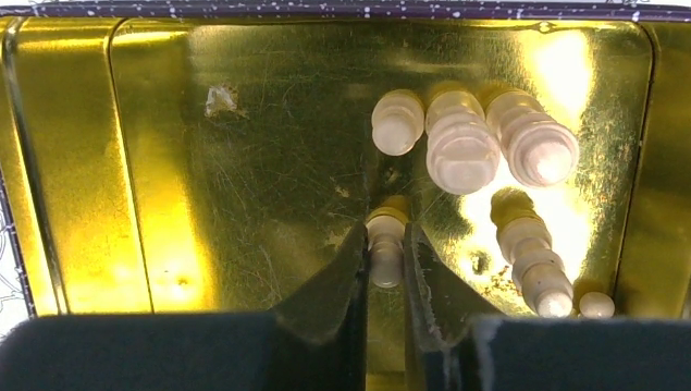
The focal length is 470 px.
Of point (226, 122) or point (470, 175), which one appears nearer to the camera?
point (470, 175)

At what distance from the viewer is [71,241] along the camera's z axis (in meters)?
0.14

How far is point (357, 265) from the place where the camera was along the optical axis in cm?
10.6

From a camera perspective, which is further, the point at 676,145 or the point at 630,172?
the point at 630,172

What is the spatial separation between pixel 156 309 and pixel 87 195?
0.06 meters

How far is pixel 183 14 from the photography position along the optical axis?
0.10 meters

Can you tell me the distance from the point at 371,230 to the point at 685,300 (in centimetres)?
8.4

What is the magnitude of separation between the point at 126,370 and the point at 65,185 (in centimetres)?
11.7

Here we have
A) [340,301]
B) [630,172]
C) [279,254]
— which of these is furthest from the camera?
[279,254]

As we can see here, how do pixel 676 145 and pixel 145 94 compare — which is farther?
pixel 145 94

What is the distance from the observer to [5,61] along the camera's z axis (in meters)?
0.11

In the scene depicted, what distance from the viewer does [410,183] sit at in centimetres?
15.3

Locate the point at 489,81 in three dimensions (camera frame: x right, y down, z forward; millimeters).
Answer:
(44, -35, 137)

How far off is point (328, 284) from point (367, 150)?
0.07m

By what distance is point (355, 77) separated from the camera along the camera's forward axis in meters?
0.14

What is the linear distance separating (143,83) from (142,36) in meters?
0.01

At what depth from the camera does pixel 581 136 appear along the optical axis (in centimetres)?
13.9

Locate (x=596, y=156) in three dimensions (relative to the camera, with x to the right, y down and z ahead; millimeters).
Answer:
(79, -12, 140)

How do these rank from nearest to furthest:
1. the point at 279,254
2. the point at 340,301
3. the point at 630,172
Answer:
the point at 340,301 → the point at 630,172 → the point at 279,254

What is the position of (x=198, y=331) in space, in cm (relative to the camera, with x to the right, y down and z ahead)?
(-1.0, 0.9, 3.4)

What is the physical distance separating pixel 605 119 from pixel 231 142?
0.12 meters

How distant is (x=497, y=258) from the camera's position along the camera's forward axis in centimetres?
15.7

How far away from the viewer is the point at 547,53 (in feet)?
0.43
